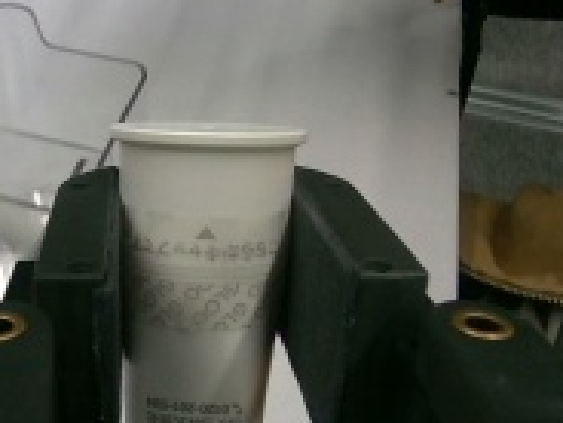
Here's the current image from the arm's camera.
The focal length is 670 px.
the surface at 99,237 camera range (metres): 0.08
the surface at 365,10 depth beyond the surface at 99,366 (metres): 0.37
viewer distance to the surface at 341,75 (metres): 0.40
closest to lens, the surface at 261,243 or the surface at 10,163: surface at 261,243
